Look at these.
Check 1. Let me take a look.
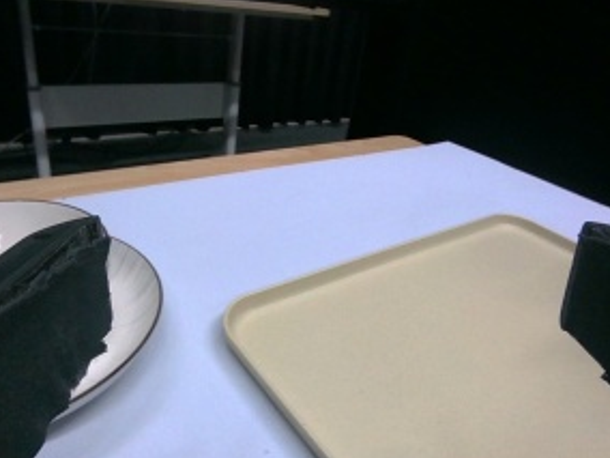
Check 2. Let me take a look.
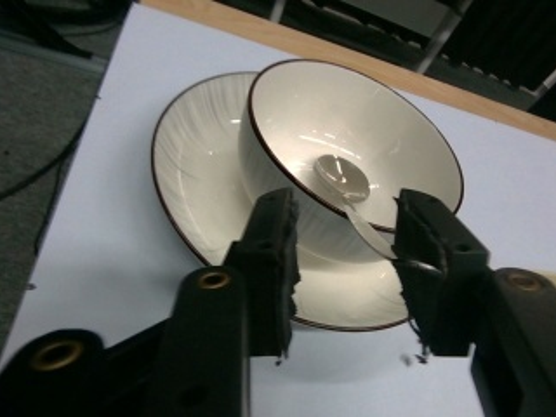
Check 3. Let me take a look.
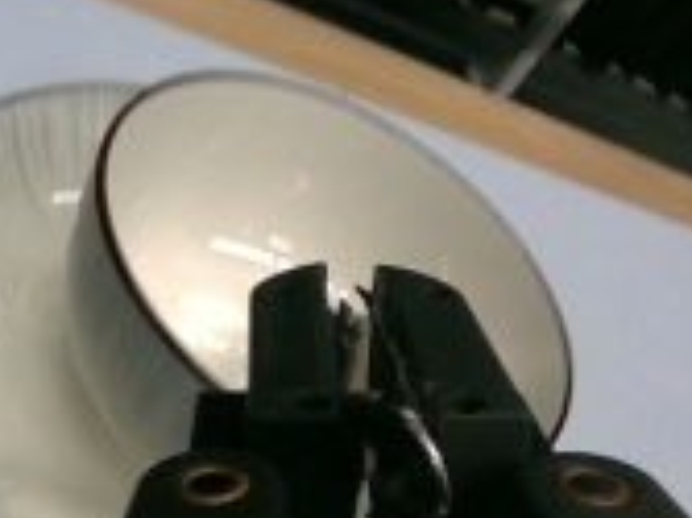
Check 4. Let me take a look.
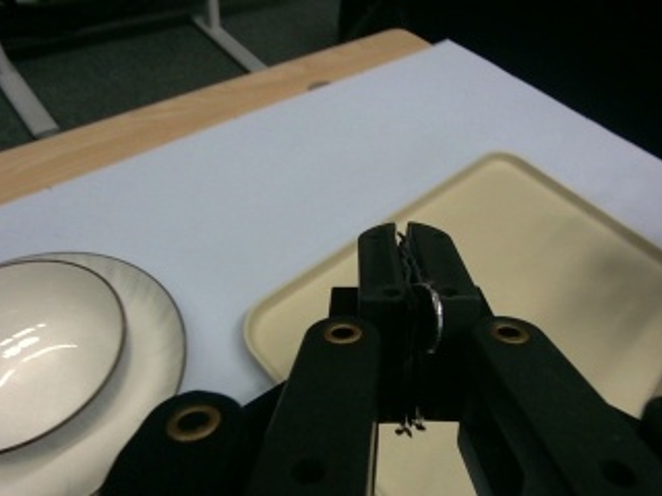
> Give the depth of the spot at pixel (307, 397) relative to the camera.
about 6.0 cm
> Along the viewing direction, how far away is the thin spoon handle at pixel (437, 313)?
about 7.8 cm
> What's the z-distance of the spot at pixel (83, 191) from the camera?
about 41.8 cm
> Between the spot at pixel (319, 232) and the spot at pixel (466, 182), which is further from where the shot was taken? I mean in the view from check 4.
the spot at pixel (466, 182)
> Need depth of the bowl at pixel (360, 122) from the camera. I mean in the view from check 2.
about 22.0 cm
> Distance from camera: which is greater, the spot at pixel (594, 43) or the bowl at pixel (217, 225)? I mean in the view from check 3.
the spot at pixel (594, 43)
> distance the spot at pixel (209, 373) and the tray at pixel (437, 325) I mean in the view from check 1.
about 17.2 cm
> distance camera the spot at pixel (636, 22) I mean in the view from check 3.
about 244.2 cm
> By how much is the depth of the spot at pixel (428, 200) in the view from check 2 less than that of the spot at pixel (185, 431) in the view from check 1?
14.6 cm
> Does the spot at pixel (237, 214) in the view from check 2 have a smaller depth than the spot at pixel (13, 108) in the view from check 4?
yes
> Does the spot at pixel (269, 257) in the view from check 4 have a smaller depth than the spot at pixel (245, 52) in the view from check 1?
yes
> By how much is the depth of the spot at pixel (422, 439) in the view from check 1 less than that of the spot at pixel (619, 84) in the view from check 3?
236.3 cm
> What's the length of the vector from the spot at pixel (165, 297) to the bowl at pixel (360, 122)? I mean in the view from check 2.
about 14.2 cm
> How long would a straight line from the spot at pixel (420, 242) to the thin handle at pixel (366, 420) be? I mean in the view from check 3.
about 15.6 cm
